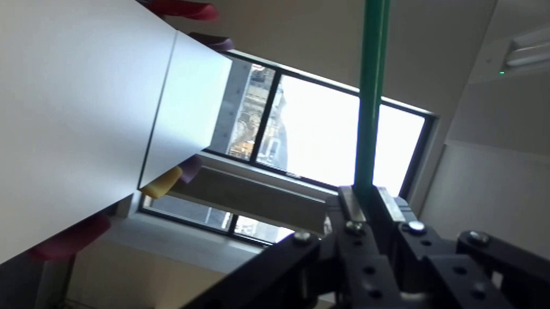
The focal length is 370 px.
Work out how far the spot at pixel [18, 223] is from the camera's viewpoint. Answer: ~94.8 cm
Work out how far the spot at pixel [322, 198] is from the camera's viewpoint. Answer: ~366.4 cm
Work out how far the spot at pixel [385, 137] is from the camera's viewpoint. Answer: ~378.7 cm
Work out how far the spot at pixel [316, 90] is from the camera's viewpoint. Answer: ~378.1 cm
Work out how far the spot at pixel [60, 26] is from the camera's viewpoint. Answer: ~89.3 cm
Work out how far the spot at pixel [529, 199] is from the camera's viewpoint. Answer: ~156.0 cm
